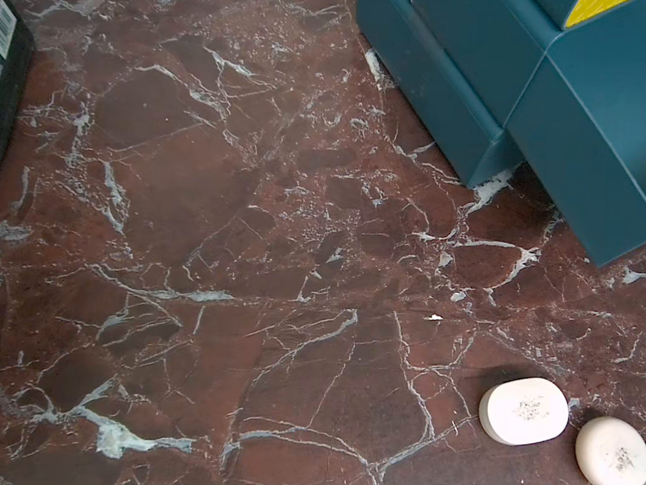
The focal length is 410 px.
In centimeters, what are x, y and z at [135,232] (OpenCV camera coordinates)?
(-15.2, -0.6, 35.1)

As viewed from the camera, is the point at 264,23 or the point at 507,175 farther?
the point at 264,23

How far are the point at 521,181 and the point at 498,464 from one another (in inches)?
9.11

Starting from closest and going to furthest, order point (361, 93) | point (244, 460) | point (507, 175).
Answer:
point (244, 460) → point (507, 175) → point (361, 93)

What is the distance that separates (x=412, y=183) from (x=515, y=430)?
20.7 cm

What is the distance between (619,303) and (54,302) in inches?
17.92

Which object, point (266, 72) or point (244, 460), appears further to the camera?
point (266, 72)

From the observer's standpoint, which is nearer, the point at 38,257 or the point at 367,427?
the point at 367,427

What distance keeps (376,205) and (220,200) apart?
5.29 inches

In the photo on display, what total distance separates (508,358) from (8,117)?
454 mm

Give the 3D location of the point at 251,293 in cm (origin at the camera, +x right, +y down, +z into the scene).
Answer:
(-5.6, 3.9, 33.0)

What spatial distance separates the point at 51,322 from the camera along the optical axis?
0.320m

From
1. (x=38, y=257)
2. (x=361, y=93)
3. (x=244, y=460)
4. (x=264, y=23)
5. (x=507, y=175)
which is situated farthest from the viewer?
(x=264, y=23)

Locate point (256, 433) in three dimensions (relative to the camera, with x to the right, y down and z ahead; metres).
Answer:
(-0.047, 0.130, 0.288)

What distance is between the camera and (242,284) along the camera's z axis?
0.333 m

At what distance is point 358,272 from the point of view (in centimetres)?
33.8

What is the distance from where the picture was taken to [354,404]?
296mm

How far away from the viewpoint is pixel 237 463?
28.0 centimetres

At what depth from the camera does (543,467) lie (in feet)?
0.908

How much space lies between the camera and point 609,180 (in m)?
0.229

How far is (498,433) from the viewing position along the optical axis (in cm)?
26.5

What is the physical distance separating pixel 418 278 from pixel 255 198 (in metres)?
0.153

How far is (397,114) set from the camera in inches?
15.81
